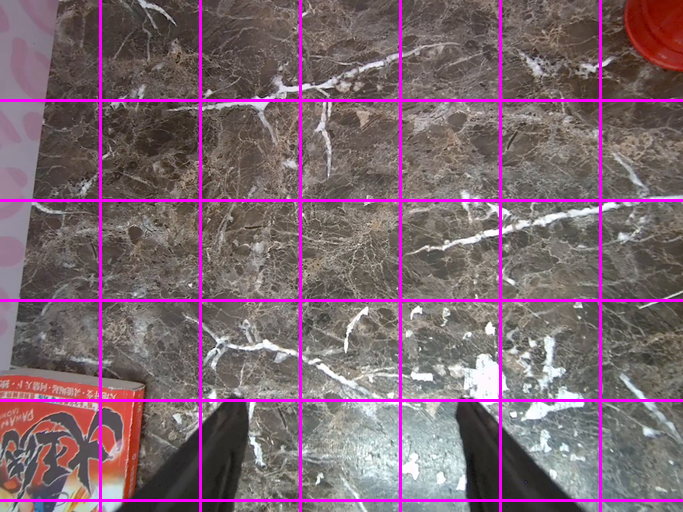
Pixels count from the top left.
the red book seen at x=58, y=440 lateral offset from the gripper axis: Left: 27 cm.
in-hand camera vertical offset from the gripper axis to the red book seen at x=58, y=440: Down: 19 cm.
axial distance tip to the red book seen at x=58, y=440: 11 cm.
